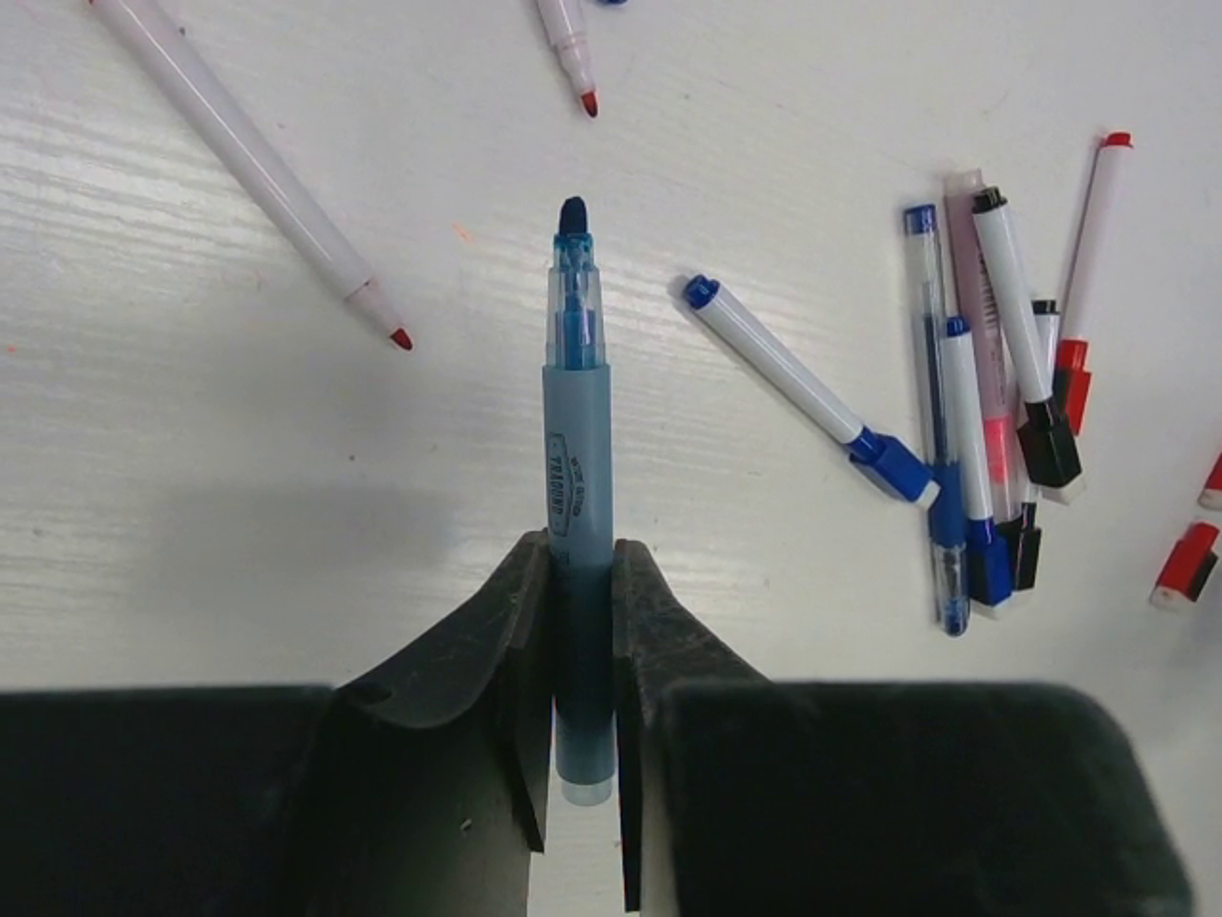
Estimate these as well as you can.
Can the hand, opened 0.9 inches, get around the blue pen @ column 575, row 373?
yes
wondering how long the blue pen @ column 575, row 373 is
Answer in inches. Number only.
4.0
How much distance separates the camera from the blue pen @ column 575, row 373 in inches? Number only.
4.6
